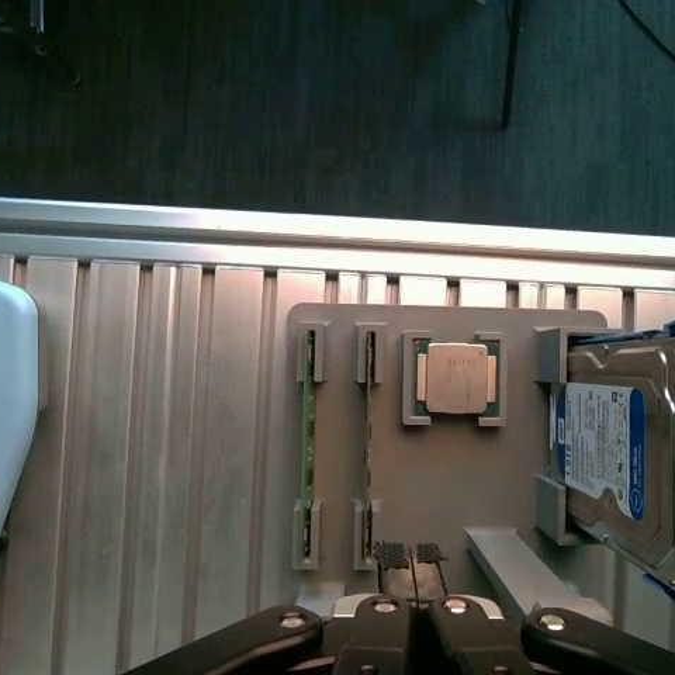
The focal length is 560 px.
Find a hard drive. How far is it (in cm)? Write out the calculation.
Position in the image: (651, 471)
Opposite edges: (646, 338), (646, 570)
Size in the image = 570 - 338 = 232 px
Actual size: about 10.0 cm
Distance = focal length * actual size / size in the image = 560 * 10.0 / 232 = 24.1 cm
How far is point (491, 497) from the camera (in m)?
0.353
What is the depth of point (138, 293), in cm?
35.6
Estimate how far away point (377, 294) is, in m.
0.363
